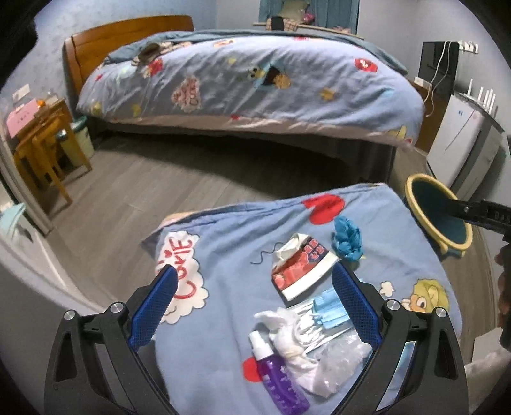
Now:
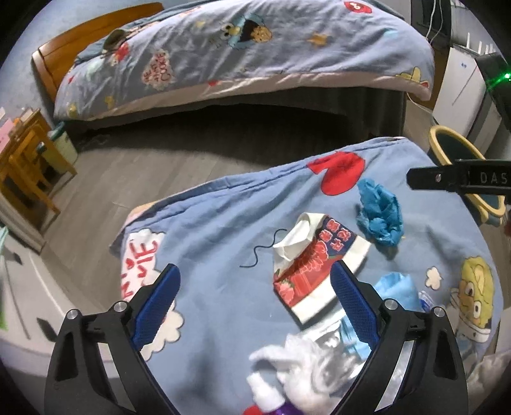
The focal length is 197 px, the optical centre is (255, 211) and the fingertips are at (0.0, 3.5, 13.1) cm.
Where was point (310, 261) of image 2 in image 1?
[296, 263]
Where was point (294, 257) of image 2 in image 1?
[287, 258]
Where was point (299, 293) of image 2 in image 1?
[287, 282]
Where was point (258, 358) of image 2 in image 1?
[257, 322]
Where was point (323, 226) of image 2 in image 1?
[307, 243]
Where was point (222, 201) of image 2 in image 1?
[242, 219]
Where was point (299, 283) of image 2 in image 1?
[288, 276]
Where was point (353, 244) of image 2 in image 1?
[325, 256]
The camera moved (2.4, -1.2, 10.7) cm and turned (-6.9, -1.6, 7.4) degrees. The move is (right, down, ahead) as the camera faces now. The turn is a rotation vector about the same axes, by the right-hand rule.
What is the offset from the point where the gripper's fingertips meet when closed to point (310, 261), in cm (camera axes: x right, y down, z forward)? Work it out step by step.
Same point in image 1: (296, 263)
Lens distortion: small
Corrected for the turn = (296, 263) rotated by (6.9, 1.6, -7.4) degrees = (306, 233)
Shift in y = 233 - 261 = -28 px
Pixels from centre = 233 - 211 = 22 px
Depth = (focal length * move down - pixels from centre * move ahead) / shift = (197 * (-1.2) - 22 * 10.7) / (-28) = (-236.4 - 235.4) / (-28) = -471.8 / (-28) = 16.9 cm
Right of the camera: about 4.9 cm
Down from the camera: about 4.6 cm
Offset = (right, down, depth) - fingertips = (4.9, 4.6, 16.9) - (0.0, 3.5, 13.1) = (4.9, 1.1, 3.8) cm
Between the fingers? no
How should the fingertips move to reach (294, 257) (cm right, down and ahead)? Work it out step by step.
Same point in image 1: (287, 258)
Lens distortion: small
Corrected for the turn = (287, 258) rotated by (6.9, 1.6, -7.4) degrees = (296, 229)
Shift in y = 229 - 257 = -28 px
Pixels from centre = 229 - 211 = 18 px
Depth = (focal length * move down - pixels from centre * move ahead) / shift = (197 * (-1.2) - 18 * 10.7) / (-28) = (-236.4 - 192.6) / (-28) = -429 / (-28) = 15.3 cm
Right of the camera = (x - centre x) * depth / focal length = (294 - 255) * 15.3 / 197 = 3.0 cm
Down from the camera = (y - centre y) * depth / focal length = (257 - 211) * 15.3 / 197 = 3.6 cm
Offset = (right, down, depth) - fingertips = (3.0, 3.6, 15.3) - (0.0, 3.5, 13.1) = (3.0, 0.1, 2.2) cm
Between the fingers? no
